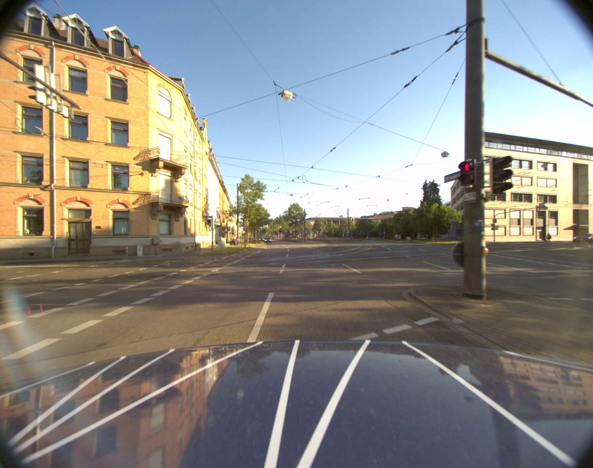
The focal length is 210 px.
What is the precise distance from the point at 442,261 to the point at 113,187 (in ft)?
82.3

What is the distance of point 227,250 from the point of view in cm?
2275

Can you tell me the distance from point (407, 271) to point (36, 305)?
13056mm

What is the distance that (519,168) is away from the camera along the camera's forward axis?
43.9m

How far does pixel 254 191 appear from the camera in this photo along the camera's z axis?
32.4 m

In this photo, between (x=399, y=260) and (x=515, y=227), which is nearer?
(x=399, y=260)

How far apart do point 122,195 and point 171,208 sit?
3416 mm

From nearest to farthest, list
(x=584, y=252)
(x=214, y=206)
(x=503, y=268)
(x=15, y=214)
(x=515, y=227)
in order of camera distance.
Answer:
(x=503, y=268) < (x=15, y=214) < (x=584, y=252) < (x=214, y=206) < (x=515, y=227)

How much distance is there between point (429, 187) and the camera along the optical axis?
5267cm

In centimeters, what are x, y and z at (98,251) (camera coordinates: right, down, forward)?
(-1479, 115, 1548)

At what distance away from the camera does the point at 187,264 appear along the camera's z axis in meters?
12.6

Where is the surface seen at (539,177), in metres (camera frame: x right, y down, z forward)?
(52.36, -12.76, 45.12)

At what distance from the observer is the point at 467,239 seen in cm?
479

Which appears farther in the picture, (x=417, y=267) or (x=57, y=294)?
(x=417, y=267)

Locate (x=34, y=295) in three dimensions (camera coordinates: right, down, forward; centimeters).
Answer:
(-800, 179, 632)

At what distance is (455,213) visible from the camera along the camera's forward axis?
39.1 m

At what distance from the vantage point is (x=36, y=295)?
6.20 m

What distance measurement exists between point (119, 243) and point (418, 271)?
20501 millimetres

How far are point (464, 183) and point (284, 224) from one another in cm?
7279

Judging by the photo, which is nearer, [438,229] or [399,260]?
[399,260]

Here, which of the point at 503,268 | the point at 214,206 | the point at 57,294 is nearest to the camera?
the point at 57,294

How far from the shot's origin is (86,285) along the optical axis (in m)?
7.52

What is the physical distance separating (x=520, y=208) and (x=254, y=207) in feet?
179
